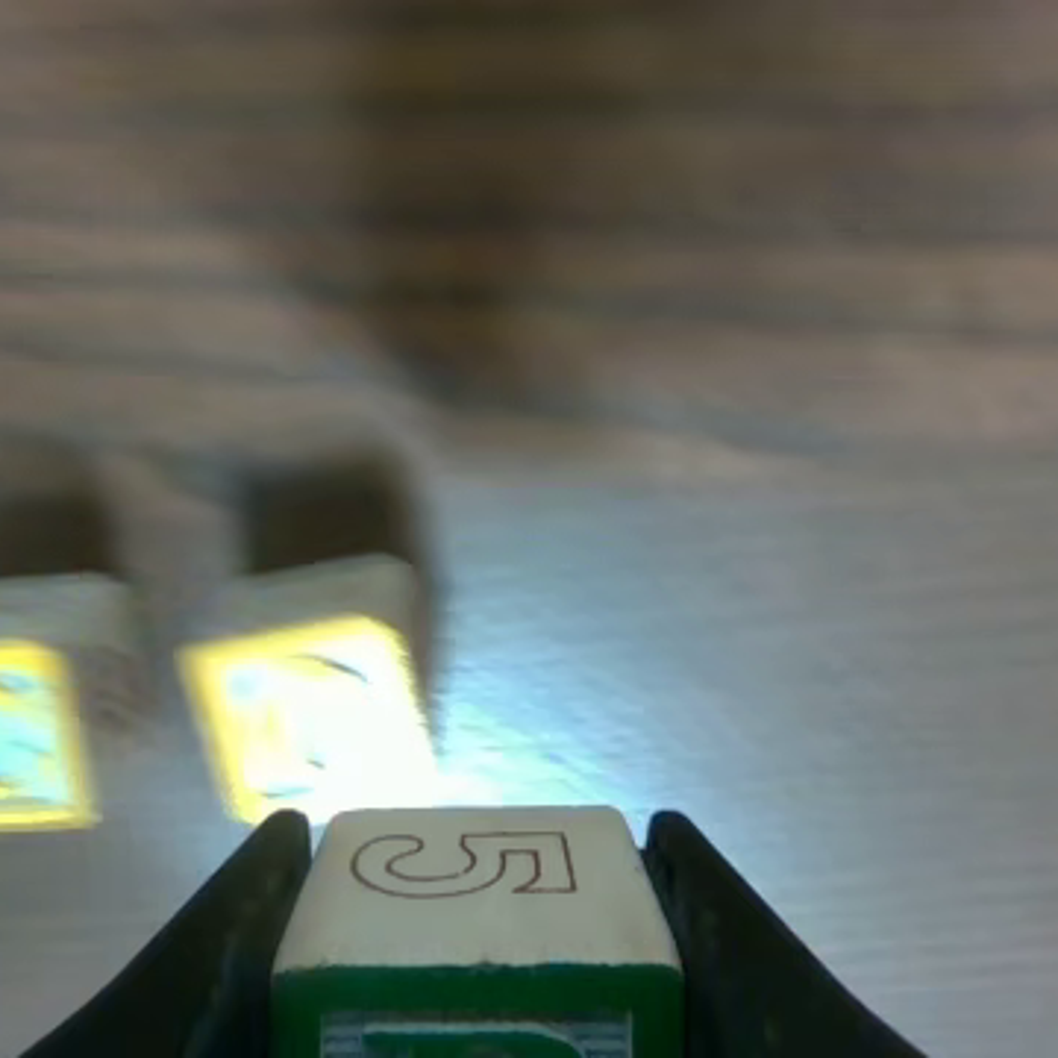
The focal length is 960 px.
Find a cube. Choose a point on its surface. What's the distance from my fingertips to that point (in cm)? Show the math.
Where the fingertips would meet: at (453, 867), depth ≈ 9.5 cm
Cube: at (477, 936), depth ≈ 7.3 cm
Ahead = object depth − fingertip depth = 7.3 − 9.5 = -2.2 cm
Right of the fingertips ≈ 0.2 cm
Down from the fingertips ≈ -0.3 cm
Total distance = √(ahead² + right² + down²) = √((-2.2)² + 0.2² + (-0.3)²) = 2.2 cm
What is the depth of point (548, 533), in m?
0.161
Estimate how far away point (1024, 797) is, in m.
0.174
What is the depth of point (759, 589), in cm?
16.3
